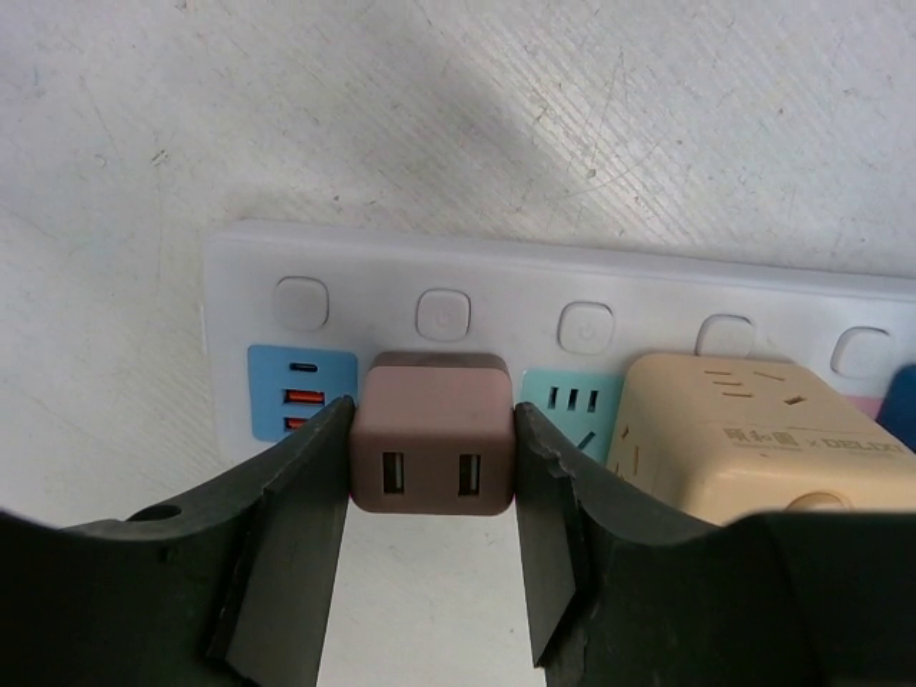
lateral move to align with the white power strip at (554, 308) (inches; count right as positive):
1.3
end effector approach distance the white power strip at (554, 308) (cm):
3.2
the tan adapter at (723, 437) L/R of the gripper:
right
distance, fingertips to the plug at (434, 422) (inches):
0.5
